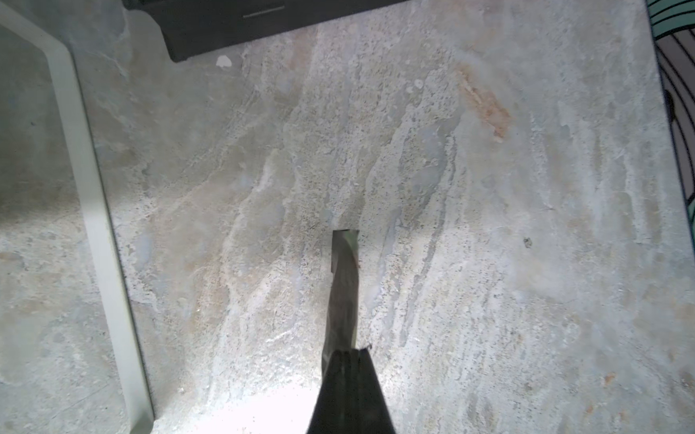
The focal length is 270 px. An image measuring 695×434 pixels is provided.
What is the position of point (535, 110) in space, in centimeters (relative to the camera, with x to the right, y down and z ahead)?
(13.4, -7.1, 19.0)

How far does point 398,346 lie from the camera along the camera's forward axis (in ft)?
0.570

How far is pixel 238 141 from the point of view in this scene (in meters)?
0.157

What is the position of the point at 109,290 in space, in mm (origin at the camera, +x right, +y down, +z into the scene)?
(-130, 38, 146)

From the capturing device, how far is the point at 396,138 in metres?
0.173

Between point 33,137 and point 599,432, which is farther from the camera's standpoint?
point 599,432

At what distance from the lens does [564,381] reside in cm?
20.0

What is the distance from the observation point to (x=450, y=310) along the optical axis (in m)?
0.180

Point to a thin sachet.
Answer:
(346, 286)

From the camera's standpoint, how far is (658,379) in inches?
8.52

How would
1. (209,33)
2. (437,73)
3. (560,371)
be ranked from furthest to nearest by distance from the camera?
(560,371)
(437,73)
(209,33)

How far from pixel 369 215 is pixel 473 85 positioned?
0.111m

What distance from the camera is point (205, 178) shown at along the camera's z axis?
154 mm

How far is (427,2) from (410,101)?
0.211ft

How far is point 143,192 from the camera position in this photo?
14.9 centimetres

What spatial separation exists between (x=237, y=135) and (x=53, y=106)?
0.312ft

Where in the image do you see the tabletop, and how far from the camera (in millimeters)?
[494,265], 185 millimeters

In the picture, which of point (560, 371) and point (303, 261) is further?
point (560, 371)

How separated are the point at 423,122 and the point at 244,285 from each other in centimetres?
14.7
